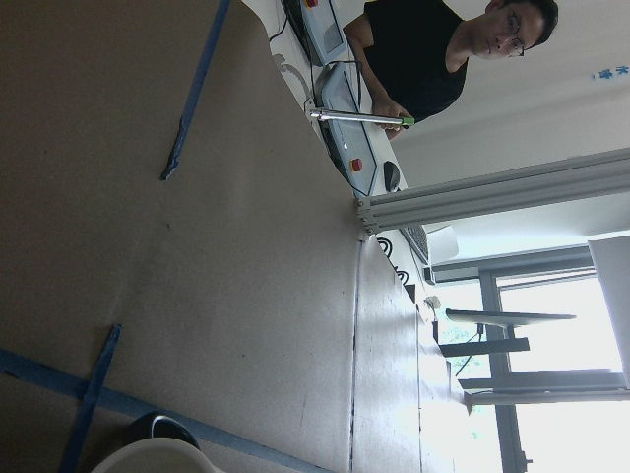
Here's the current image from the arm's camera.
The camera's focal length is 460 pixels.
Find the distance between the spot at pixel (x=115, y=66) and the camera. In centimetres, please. 29.7 centimetres
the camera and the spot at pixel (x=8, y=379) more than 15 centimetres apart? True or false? True
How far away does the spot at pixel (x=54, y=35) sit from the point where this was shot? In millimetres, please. 257 millimetres
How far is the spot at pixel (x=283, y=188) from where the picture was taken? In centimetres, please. 50.4 centimetres
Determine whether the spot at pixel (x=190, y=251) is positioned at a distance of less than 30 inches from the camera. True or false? True
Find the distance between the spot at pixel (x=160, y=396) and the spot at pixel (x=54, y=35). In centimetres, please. 22.2 centimetres
